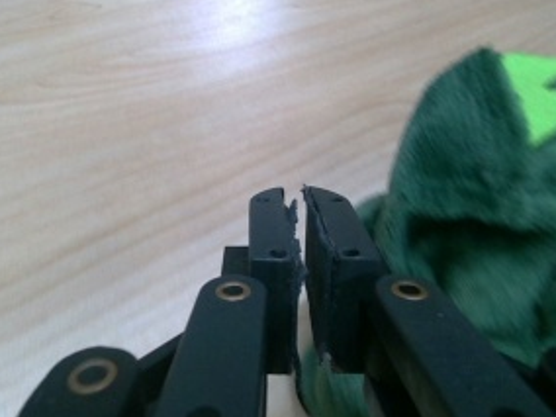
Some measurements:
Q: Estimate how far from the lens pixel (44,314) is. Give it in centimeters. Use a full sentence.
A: Measured from the camera, pixel (44,314) is 16.2 centimeters away.
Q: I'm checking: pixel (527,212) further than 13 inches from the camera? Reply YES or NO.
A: NO
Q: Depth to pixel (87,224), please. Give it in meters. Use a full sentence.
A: The z-distance from the camera to pixel (87,224) is 0.184 meters.
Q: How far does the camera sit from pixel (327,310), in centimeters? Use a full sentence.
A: From where the picture was taken, pixel (327,310) is about 7.7 centimeters away.
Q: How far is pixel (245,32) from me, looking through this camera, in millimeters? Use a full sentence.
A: From the lens, pixel (245,32) is about 266 millimeters away.
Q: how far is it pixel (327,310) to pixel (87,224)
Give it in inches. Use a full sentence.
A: Pixel (327,310) and pixel (87,224) are 5.6 inches apart.
